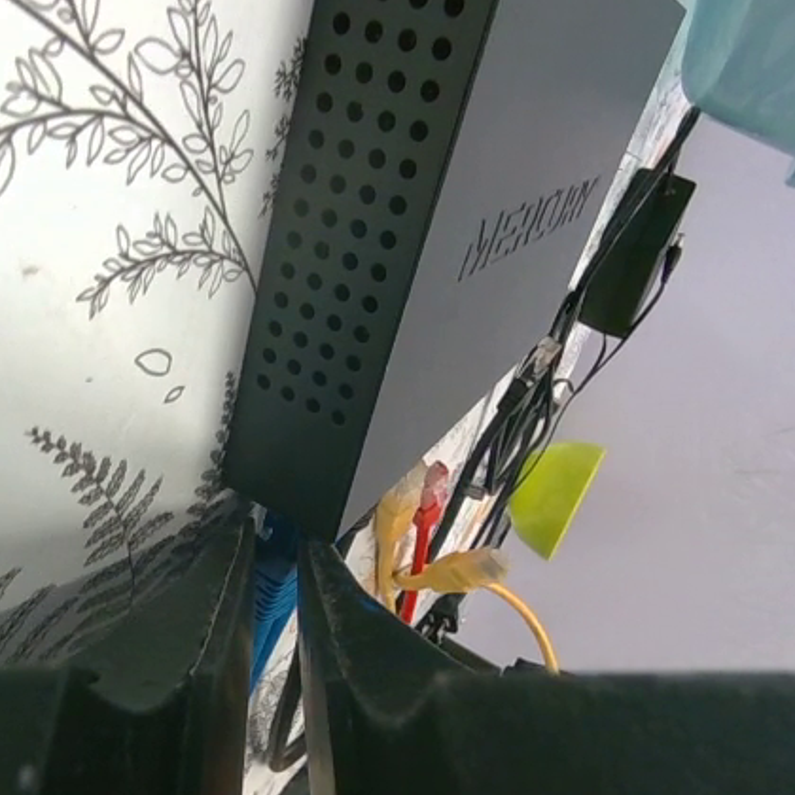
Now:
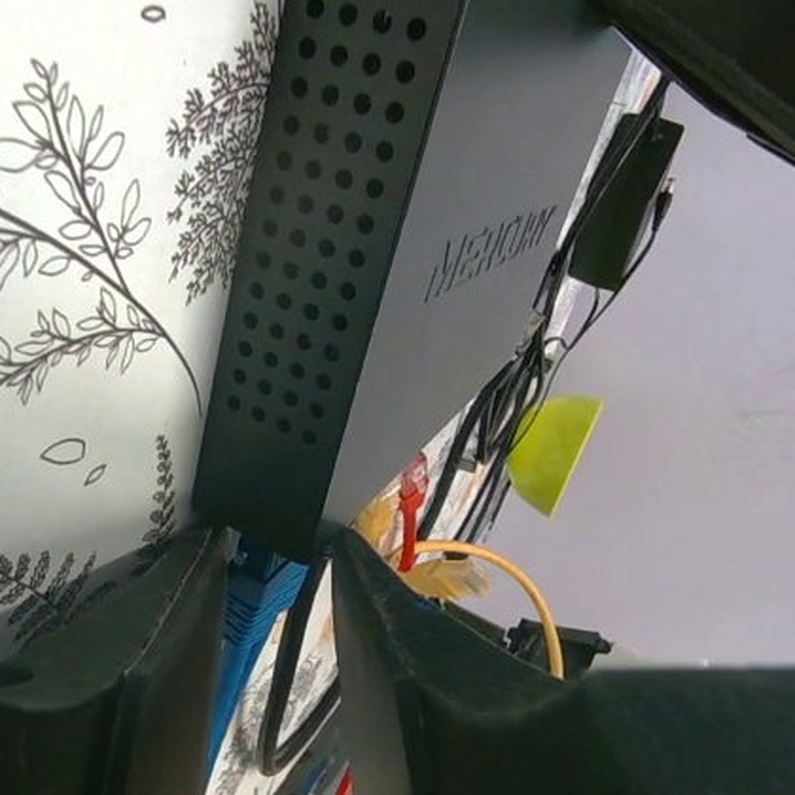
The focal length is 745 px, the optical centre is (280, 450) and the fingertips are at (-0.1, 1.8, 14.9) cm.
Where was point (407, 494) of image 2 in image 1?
[426, 508]
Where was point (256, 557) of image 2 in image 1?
[281, 532]
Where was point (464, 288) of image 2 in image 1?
[499, 266]
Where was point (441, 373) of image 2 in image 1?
[471, 355]
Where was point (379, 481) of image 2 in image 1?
[400, 467]
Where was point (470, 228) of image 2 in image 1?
[507, 204]
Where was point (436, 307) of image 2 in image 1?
[469, 287]
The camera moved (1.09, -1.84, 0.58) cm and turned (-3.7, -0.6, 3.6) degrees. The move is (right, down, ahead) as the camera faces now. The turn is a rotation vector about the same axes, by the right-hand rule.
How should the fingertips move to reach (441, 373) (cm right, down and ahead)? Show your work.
In image 1: (471, 355)
Lens distortion: small
With the camera's turn undone = (471, 355) rotated by (3.7, 0.6, -3.6) degrees = (474, 293)
Shift in y = 293 − 373 = -80 px
Pixels from centre = 293 − 450 = -157 px
Depth = (focal length × move down − pixels from centre × move ahead) / shift = (745 × (-1.84) − (-157) × 0.58) / (-80) = (-1370.8 − (-91.06)) / (-80) = -1279.74 / (-80) = 16.0 cm
Right of the camera = (x − centre x) × depth / focal length = (441 − 280) × 16.0 / 745 = 3.5 cm
Down from the camera = (y − centre y) × depth / focal length = (373 − 450) × 16.0 / 745 = -1.7 cm
From the fingertips = (right, down, depth) − fingertips = (3.5, -1.7, 16.0) − (-0.1, 1.8, 14.9) = (3.6, -3.5, 1.1) cm
Would closing now pinch that exact spot? no
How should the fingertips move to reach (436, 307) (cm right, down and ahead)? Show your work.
In image 1: (469, 287)
Lens distortion: small
With the camera's turn undone = (469, 287) rotated by (3.7, 0.6, -3.6) degrees = (468, 223)
Shift in y = 223 − 307 = -84 px
Pixels from centre = 223 − 450 = -227 px
Depth = (focal length × move down − pixels from centre × move ahead) / shift = (745 × (-1.84) − (-227) × 0.58) / (-84) = (-1370.8 − (-131.66)) / (-84) = -1239.14 / (-84) = 14.8 cm
Right of the camera = (x − centre x) × depth / focal length = (436 − 280) × 14.8 / 745 = 3.1 cm
Down from the camera = (y − centre y) × depth / focal length = (307 − 450) × 14.8 / 745 = -2.8 cm
From the fingertips = (right, down, depth) − fingertips = (3.1, -2.8, 14.8) − (-0.1, 1.8, 14.9) = (3.2, -4.6, -0.1) cm
Would closing now pinch that exact spot? no
